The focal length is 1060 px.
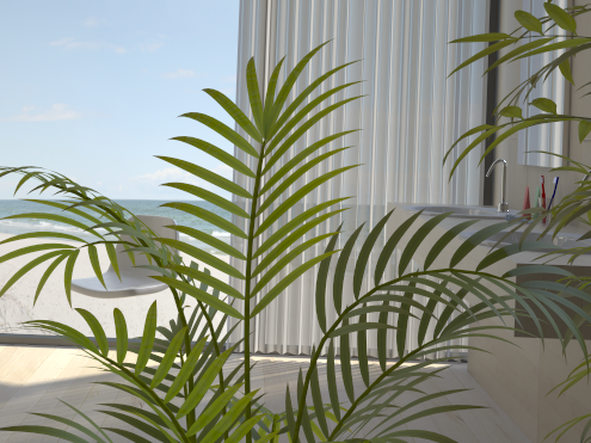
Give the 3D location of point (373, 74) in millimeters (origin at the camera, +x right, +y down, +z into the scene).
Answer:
(368, -696, 4993)

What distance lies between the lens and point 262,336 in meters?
5.11

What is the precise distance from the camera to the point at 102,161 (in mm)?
15234

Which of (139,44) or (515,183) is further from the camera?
(139,44)

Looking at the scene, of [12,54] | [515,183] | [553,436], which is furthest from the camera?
[12,54]

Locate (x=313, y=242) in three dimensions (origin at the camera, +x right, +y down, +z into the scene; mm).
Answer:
(23, 27, 1397)

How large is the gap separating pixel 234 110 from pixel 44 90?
14344mm

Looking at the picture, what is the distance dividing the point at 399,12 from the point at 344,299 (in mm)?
1390

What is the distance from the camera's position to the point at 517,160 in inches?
186

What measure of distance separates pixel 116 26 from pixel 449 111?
426 inches

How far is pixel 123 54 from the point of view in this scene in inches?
596

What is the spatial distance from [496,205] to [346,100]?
12.5 ft

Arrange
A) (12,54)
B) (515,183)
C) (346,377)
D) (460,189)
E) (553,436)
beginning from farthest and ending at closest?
(12,54), (460,189), (515,183), (553,436), (346,377)

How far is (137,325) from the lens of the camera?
50.9 ft

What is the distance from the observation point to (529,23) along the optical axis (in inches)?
55.1

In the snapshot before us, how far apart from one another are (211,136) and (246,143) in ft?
46.6

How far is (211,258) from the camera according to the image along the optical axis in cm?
134

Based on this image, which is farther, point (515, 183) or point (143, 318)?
point (143, 318)

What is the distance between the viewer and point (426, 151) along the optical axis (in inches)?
198

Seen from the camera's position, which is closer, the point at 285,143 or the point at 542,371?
the point at 285,143

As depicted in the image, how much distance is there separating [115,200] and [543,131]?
38.2 feet

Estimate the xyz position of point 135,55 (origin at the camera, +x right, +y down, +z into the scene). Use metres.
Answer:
(-2.33, -2.42, 15.17)

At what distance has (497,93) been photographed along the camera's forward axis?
513cm
